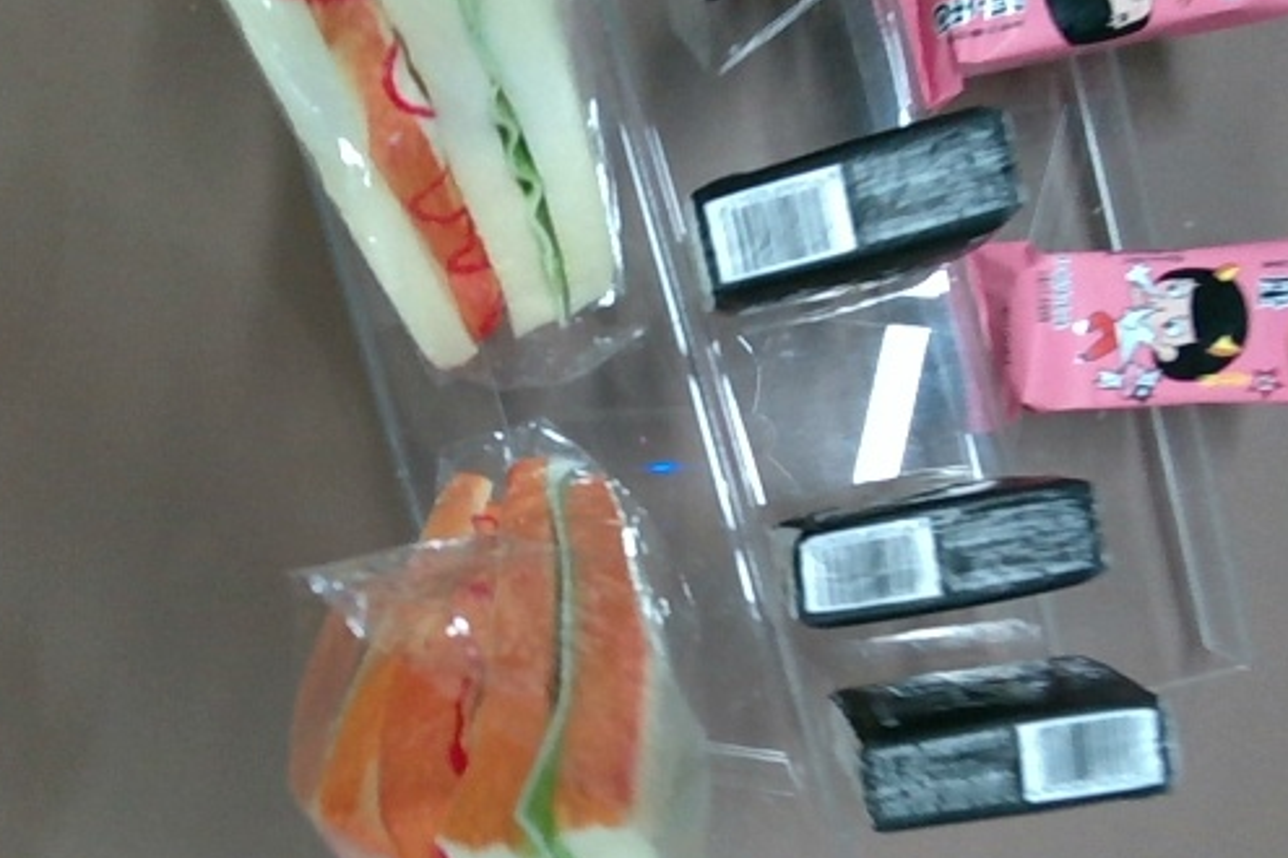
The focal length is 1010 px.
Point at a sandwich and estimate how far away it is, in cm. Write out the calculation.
Location: (415, 61)
Opposite edges: (315, 165), (564, 30)
Span in pixels = √((564 - 315)² + (165 - 30)²) = 283 px
Physical span ≈ 5.3 cm
Depth = focal length · physical span / span in pixels = 1010 · 5.3 / 283 = 18.9 cm
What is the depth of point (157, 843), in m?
0.414
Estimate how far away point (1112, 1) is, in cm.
29.1
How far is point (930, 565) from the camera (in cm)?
23.9
